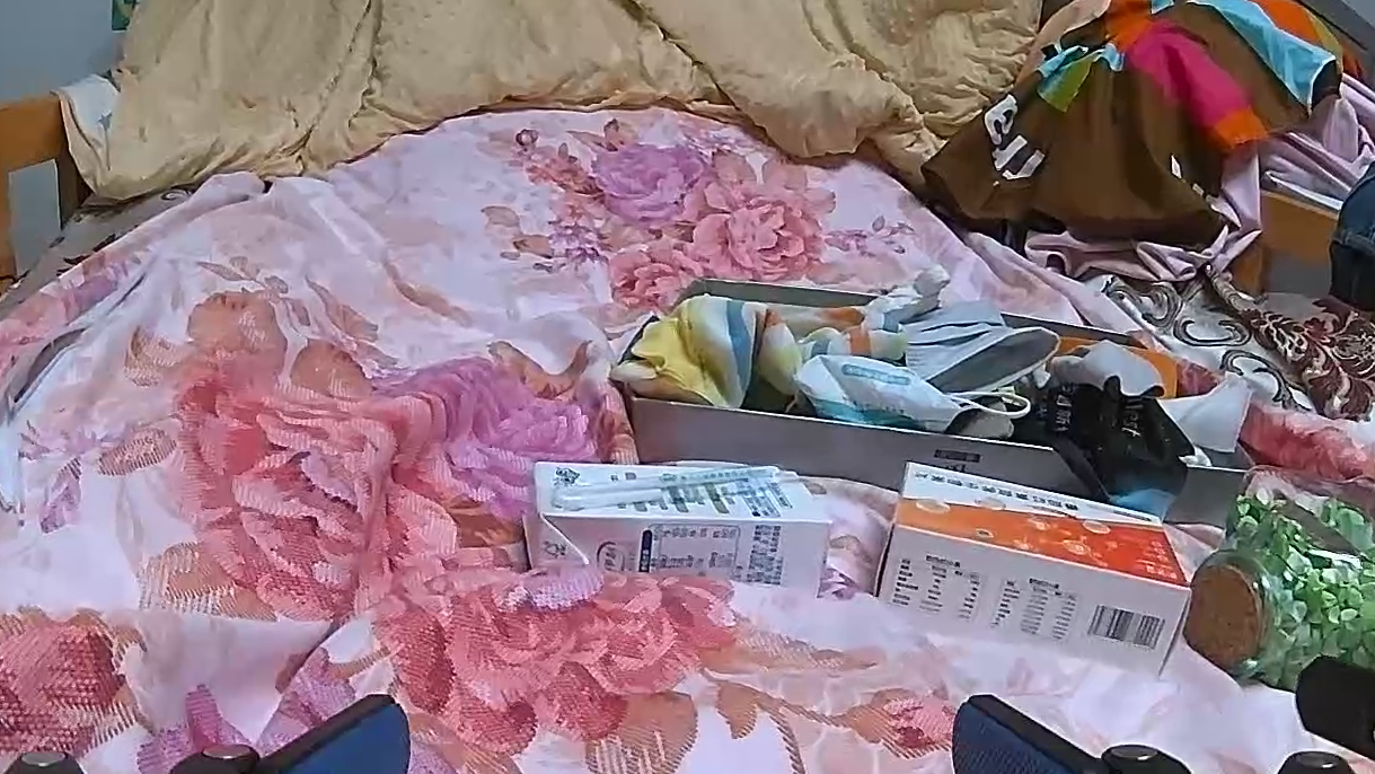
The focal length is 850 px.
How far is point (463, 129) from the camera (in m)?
0.77
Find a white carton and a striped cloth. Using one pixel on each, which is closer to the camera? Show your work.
White carton: at (671, 528), depth ≈ 30.8 cm
Striped cloth: at (729, 343), depth ≈ 42.3 cm
Comparison: 30.8 < 42.3
Closer to the camera: white carton
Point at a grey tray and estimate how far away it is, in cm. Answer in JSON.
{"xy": [782, 428], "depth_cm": 41.3}
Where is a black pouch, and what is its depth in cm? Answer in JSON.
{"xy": [1113, 422], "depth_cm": 39.3}
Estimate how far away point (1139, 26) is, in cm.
69.7
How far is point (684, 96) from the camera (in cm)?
83.6
